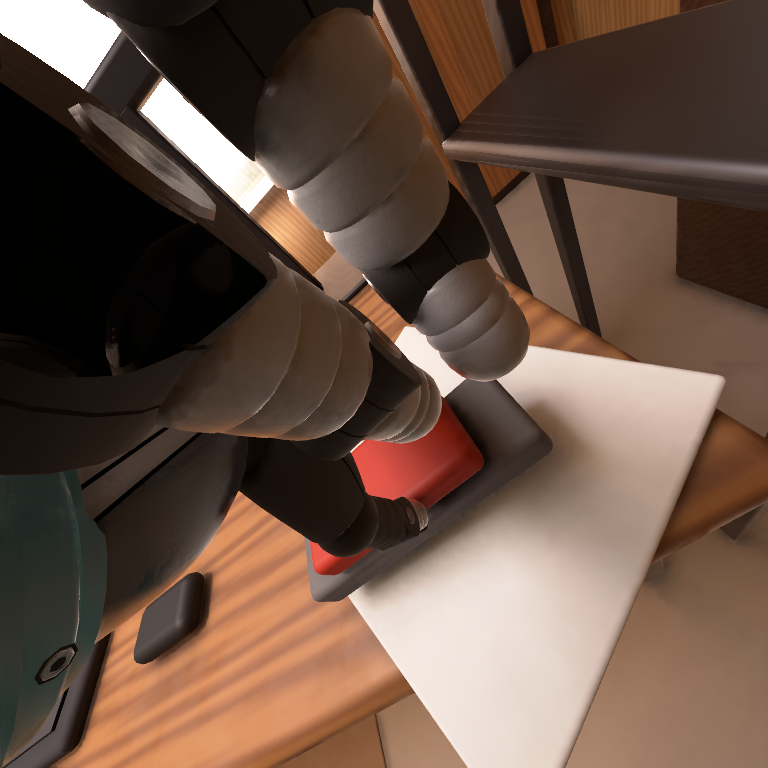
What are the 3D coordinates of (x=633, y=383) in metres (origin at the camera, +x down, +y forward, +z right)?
(0.000, 0.190, 0.153)

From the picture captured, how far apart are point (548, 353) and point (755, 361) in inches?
35.34

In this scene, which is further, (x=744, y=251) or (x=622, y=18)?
(x=622, y=18)

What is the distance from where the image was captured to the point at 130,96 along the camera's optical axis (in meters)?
0.341

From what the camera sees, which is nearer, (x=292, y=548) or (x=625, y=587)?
(x=625, y=587)

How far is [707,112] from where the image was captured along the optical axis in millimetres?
204

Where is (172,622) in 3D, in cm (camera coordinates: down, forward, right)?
(24.4, 31.9, -21.6)

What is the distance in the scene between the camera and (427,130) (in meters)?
1.349

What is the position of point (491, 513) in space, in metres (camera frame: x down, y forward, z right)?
(0.084, 0.203, 0.070)

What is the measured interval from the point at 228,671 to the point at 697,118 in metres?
0.559

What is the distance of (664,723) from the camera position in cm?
56.3

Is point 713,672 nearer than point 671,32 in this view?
No

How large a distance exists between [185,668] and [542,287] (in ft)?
4.523

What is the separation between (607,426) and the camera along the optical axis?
0.188 m

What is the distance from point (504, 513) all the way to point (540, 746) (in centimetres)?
10.0

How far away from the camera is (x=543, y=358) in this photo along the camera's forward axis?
9.23 inches

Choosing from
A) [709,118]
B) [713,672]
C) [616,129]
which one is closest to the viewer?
[709,118]

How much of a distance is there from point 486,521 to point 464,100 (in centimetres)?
173.9

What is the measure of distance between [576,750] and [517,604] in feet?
2.615

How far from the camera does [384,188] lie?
31mm

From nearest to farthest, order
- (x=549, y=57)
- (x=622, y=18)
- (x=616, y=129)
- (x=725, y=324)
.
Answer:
1. (x=616, y=129)
2. (x=549, y=57)
3. (x=725, y=324)
4. (x=622, y=18)

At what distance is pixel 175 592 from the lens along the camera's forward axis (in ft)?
1.120

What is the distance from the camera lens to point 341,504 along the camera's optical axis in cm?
9.2
